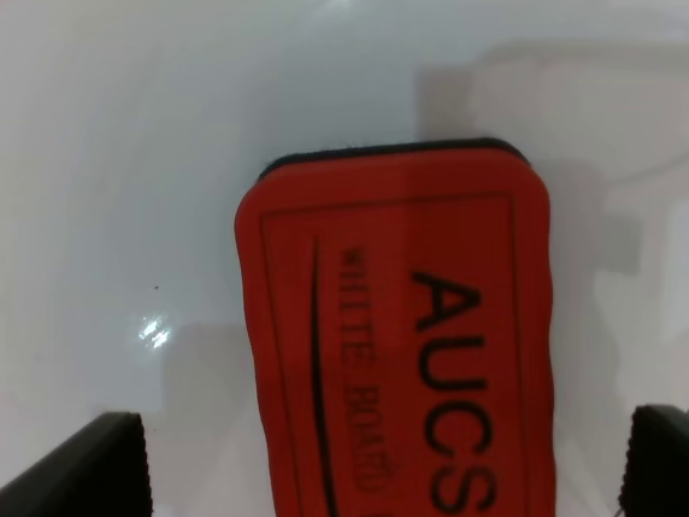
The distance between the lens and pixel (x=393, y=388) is 13.9 centimeters.
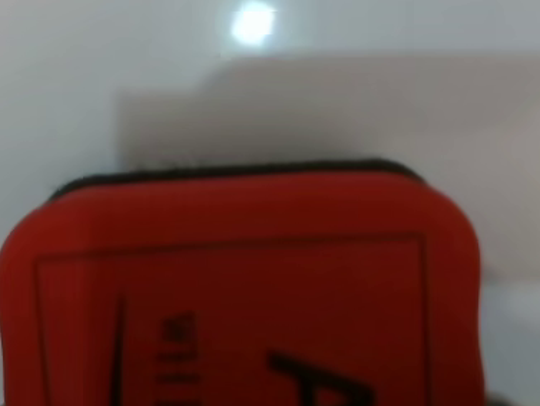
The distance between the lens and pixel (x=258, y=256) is 9.1 centimeters.
